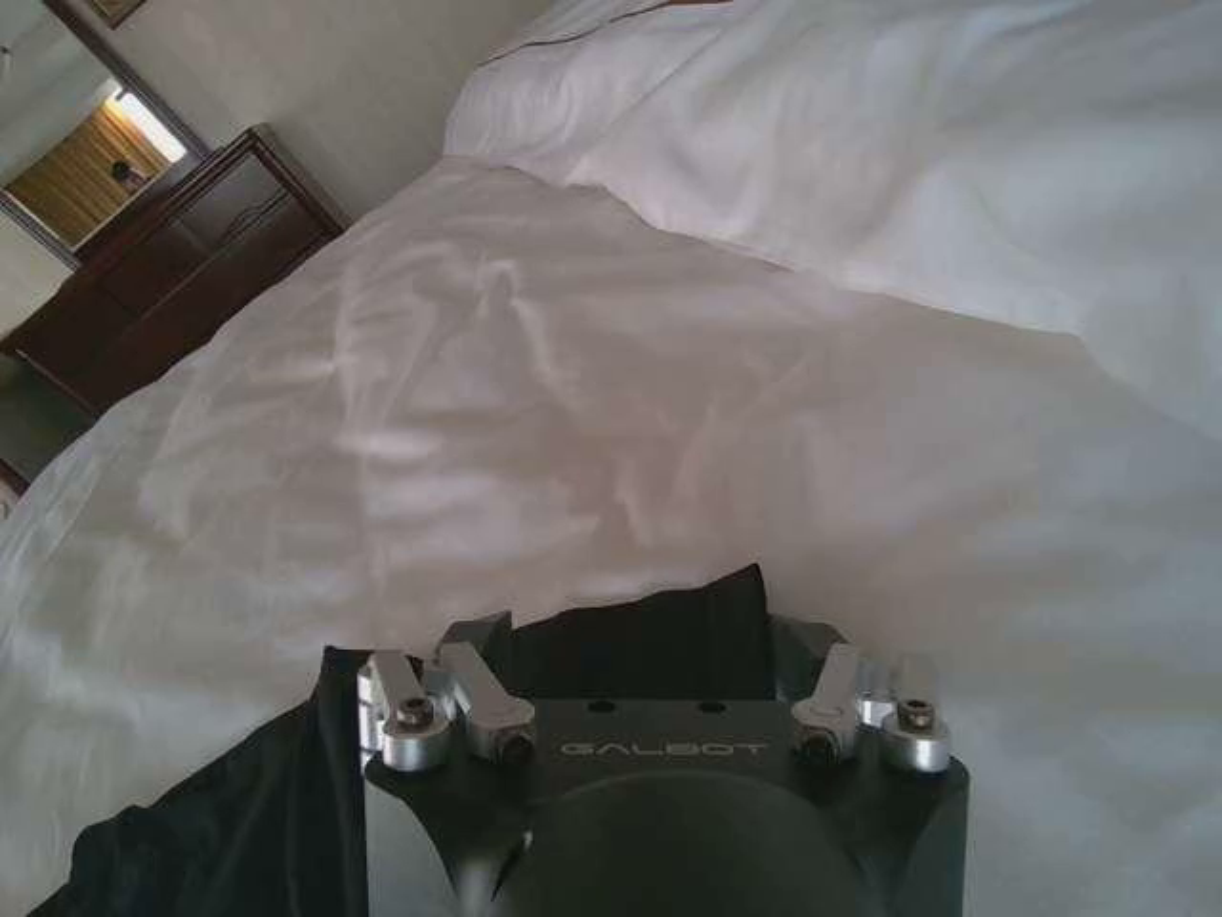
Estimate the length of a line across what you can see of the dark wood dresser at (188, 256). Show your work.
Actual size ≈ 117.3 cm
Opposite edges: (44, 374), (297, 168)
Apparent size = √((297 - 44)² + (374 - 168)²) = 326 px
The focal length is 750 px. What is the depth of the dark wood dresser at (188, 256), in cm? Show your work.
Depth = focal length · actual size / apparent size = 750 · 117.3 / 326 = 269.9 cm
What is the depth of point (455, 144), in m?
1.295
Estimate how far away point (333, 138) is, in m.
2.999
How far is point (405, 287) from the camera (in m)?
0.684
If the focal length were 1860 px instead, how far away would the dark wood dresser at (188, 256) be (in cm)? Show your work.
Depth = focal length · actual size / apparent size = 1860 · 117.3 / 326 = 669.3 cm
